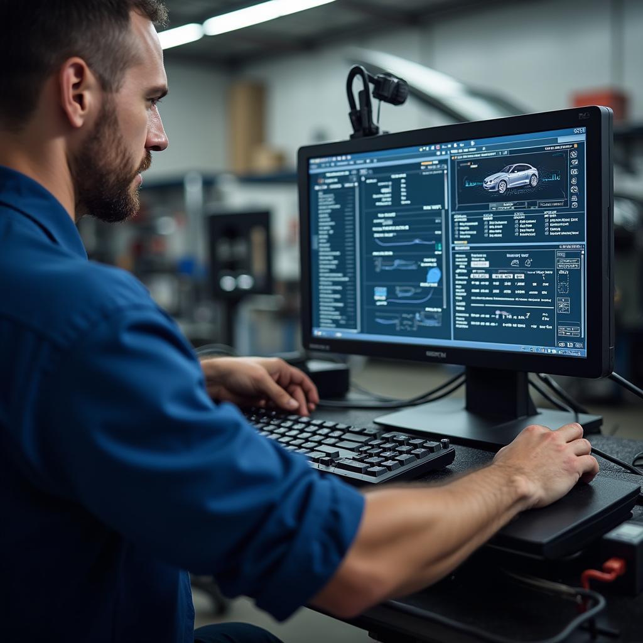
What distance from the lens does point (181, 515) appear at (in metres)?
0.51

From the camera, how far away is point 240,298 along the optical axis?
7.21ft

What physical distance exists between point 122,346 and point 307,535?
0.19 m

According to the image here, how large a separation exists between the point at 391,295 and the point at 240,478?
1.98 ft

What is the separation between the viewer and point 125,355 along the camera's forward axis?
51cm

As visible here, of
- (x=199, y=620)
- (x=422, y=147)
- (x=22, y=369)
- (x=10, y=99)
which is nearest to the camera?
(x=22, y=369)

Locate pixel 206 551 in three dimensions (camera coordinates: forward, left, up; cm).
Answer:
(52, 8, -16)

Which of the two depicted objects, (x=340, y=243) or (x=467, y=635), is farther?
(x=340, y=243)

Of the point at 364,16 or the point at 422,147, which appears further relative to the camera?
the point at 364,16

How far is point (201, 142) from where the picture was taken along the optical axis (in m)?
8.12

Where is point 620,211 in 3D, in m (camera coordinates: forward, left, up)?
(1.36, -0.56, 0.21)

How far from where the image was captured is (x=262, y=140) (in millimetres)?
7816

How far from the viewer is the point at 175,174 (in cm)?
740

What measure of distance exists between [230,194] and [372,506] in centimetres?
591

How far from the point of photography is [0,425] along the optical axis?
54 centimetres

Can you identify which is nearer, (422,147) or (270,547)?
(270,547)

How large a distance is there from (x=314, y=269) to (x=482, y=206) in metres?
0.33

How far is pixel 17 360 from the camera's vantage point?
52 cm

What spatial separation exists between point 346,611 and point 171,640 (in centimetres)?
21

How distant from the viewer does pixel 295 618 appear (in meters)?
2.03

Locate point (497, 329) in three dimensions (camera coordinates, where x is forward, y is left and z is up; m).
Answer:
(0.96, -0.23, -0.01)

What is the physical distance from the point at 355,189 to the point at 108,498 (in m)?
0.70

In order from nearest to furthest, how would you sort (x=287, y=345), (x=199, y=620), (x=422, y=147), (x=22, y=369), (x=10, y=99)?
(x=22, y=369) → (x=10, y=99) → (x=422, y=147) → (x=199, y=620) → (x=287, y=345)
